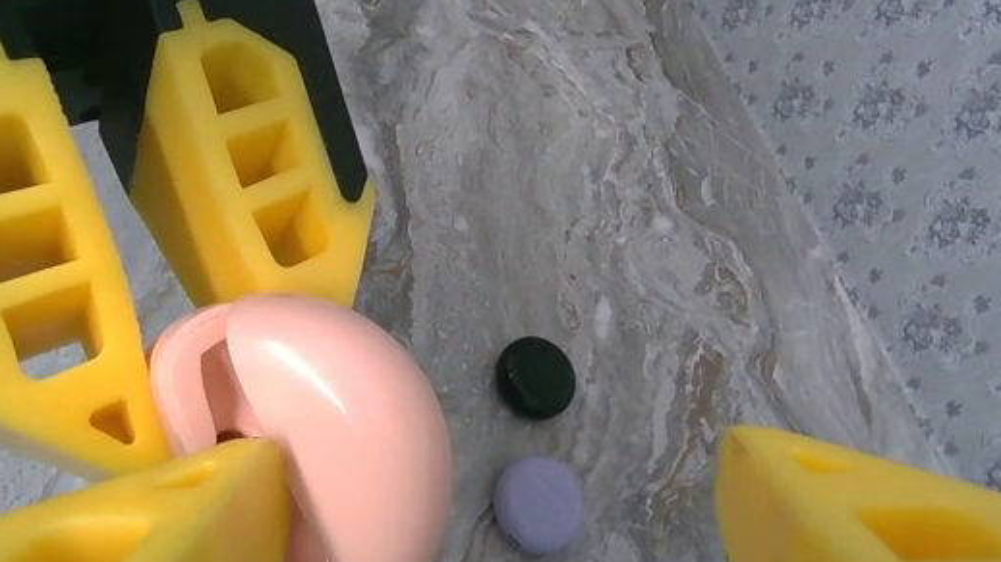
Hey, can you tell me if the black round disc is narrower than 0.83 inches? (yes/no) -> No
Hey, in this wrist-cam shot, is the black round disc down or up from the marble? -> Down
